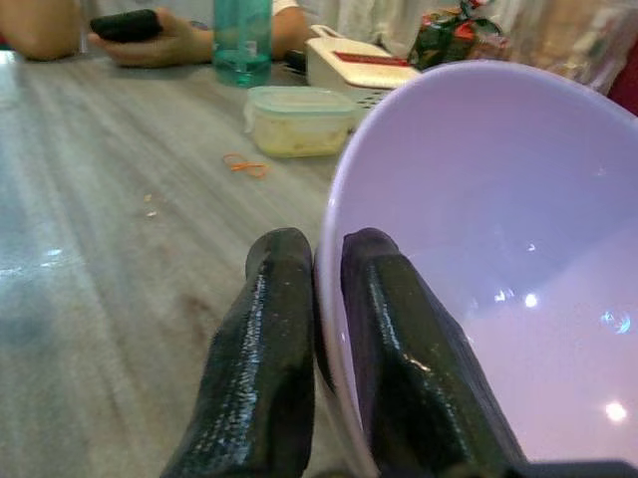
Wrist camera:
Of the two, pixel (164, 55) and pixel (471, 229), which is closest to the camera? Reply in plain English. -> That's pixel (471, 229).
how far away is pixel (137, 35) from the camera in this shot
Reply in plain English. -> Its depth is about 464 mm.
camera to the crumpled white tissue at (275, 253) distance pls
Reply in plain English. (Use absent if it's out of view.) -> absent
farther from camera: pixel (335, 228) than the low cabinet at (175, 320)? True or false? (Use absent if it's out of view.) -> absent
At which pixel can you see the lilac bowl, and how far away, in millimeters? (Use absent if it's out of view.) -> (478, 250), 143 mm
